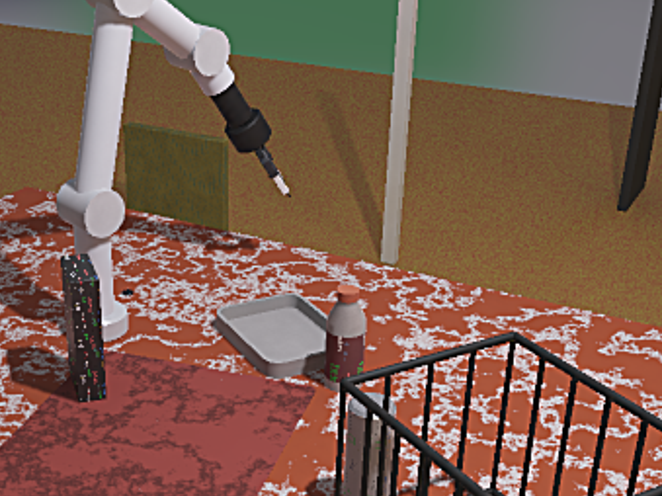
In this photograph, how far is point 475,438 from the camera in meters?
1.371

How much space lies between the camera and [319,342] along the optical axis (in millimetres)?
1584

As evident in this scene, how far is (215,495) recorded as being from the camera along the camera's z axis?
1.228 metres

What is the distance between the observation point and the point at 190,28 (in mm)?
1570

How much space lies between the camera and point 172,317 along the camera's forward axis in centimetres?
164.7

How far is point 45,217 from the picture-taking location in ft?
6.602

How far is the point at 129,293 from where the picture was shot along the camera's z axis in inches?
67.47
